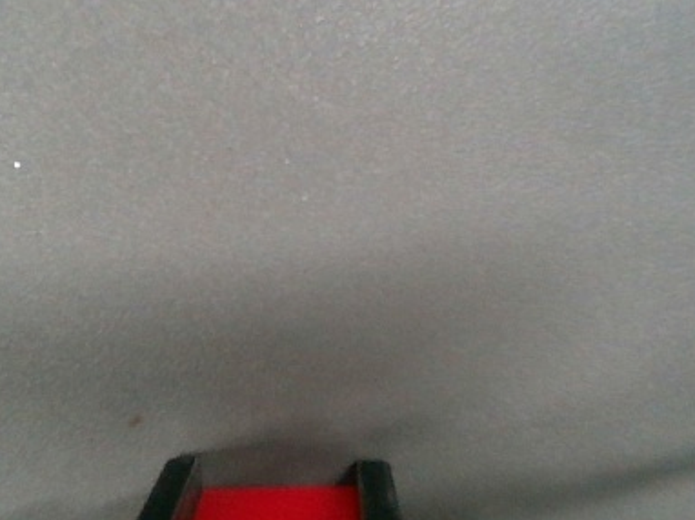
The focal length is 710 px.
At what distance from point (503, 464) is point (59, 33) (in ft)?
0.418

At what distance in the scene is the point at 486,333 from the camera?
148mm

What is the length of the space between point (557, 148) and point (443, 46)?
30 mm

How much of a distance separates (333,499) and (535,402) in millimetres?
47

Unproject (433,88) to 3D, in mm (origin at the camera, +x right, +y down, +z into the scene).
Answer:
(17, -34, 139)

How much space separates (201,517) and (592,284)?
92 millimetres

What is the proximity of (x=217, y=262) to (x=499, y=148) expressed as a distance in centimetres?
6.1

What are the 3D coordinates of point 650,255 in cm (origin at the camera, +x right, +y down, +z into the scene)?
(6.1, -0.1, 14.6)

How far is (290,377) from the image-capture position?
0.486 ft

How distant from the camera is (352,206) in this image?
0.142 meters

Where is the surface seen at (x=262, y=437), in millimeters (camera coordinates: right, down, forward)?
(-18, 38, 150)

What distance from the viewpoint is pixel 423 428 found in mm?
151

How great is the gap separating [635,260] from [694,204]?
0.016m

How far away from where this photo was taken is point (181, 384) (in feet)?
0.485

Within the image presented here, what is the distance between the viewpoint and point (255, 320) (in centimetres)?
14.6

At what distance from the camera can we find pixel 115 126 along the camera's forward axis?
138 mm

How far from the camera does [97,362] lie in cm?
14.6

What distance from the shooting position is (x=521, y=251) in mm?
145
